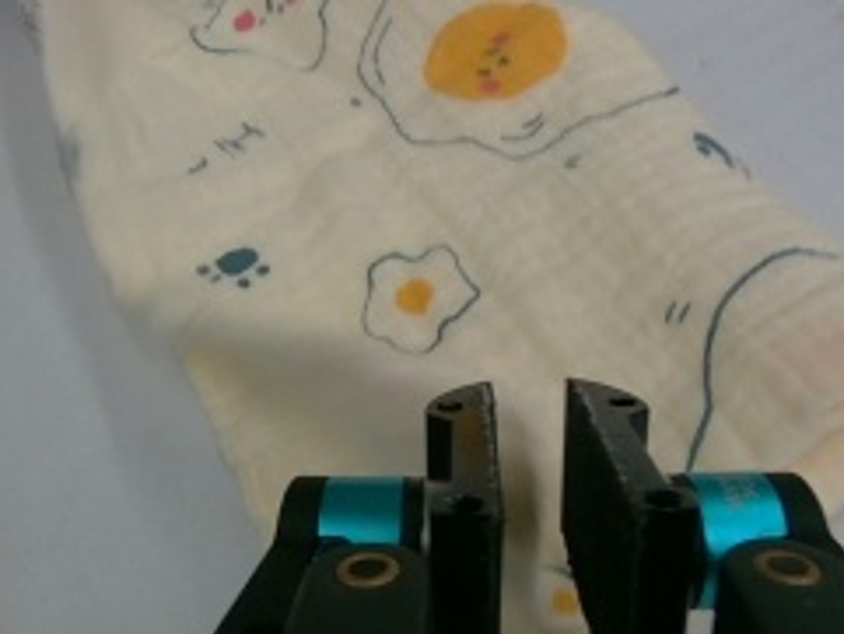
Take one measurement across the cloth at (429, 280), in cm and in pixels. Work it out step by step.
Actual span ≈ 14.6 cm
Edges: (239, 483), (643, 54)
Span in the image = √((643 - 239)² + (483 - 54)²) = 589 px
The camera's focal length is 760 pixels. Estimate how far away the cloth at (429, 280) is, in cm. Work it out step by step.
Distance = focal length × actual span / span in the image = 760 × 14.6 / 589 = 18.8 cm
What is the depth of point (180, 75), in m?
0.247
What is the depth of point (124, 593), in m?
0.157
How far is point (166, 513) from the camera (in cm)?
16.5
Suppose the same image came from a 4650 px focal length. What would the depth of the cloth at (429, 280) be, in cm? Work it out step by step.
Distance = focal length × actual span / span in the image = 4650 × 14.6 / 589 = 115.3 cm
